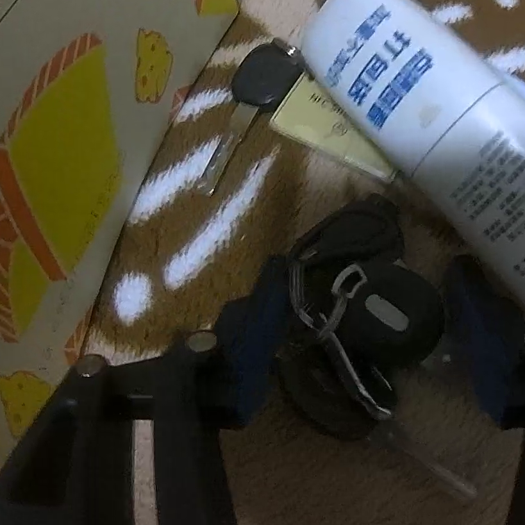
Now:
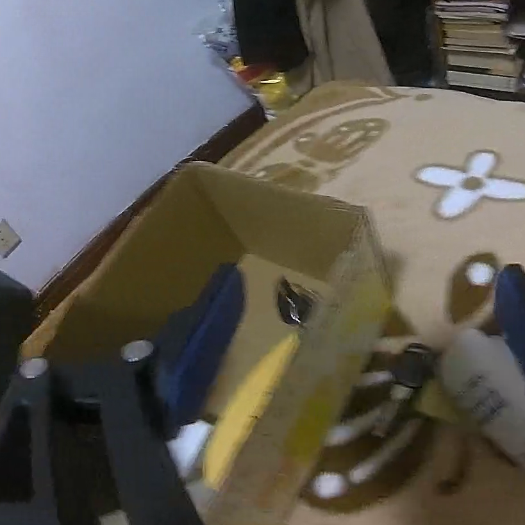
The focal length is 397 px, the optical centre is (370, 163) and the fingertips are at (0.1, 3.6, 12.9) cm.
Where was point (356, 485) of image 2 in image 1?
[173, 294]
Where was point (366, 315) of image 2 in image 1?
out of view
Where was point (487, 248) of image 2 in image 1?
out of view
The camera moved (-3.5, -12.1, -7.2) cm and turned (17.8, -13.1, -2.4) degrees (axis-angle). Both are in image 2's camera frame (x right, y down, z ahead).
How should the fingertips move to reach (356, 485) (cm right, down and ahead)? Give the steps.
Same point in image 1: (173, 294)
Lens distortion: too large to triangulate
Depth ≈ 18.1 cm
Right of the camera ≈ -0.8 cm
Down from the camera ≈ 19.4 cm
From the fingertips = (right, down, depth) − fingertips = (-0.8, 19.4, 18.1) − (0.1, 3.6, 12.9) = (-0.9, 15.8, 5.2) cm
Between the fingers? no
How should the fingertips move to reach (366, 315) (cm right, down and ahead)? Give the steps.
Same point in image 1: out of view, so can't triangulate
Depth ≈ 22.8 cm
Right of the camera ≈ -0.2 cm
Down from the camera ≈ 9.2 cm
From the fingertips = (right, down, depth) − fingertips = (-0.2, 9.2, 22.8) − (0.1, 3.6, 12.9) = (-0.3, 5.6, 9.9) cm
Between the fingers? no
